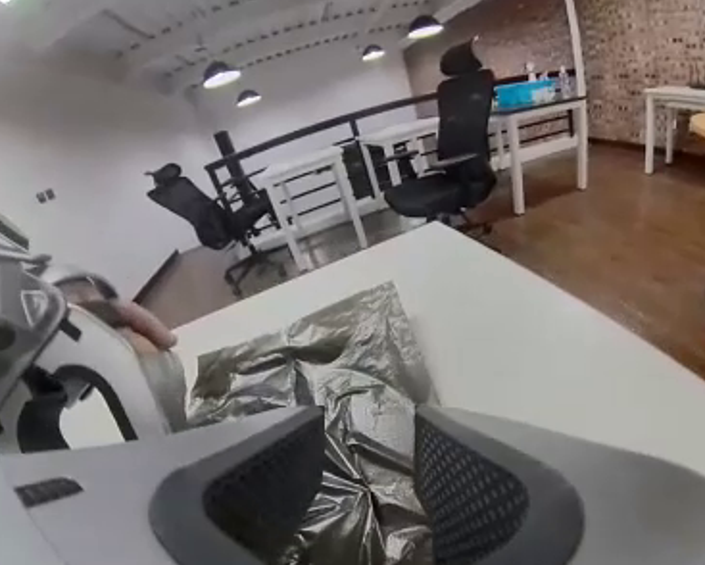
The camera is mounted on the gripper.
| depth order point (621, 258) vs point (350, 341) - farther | point (621, 258) |
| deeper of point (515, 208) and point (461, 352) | point (515, 208) |
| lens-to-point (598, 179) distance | 1.97 m |
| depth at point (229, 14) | 2.83 m |
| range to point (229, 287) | 2.41 m |
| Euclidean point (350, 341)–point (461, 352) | 0.10 m |
